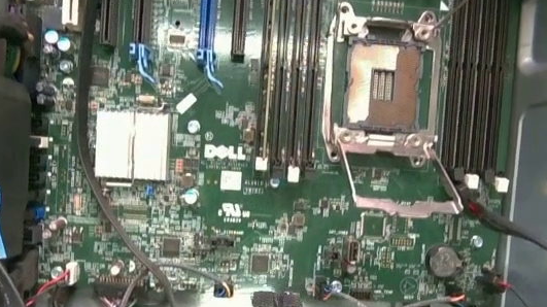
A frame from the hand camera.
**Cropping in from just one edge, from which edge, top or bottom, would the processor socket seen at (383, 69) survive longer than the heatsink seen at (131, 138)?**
bottom

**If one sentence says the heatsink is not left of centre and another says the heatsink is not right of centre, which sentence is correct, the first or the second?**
the second

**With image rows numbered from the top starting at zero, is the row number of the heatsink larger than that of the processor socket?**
yes

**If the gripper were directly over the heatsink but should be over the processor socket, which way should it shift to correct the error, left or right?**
right

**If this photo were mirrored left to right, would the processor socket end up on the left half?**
yes

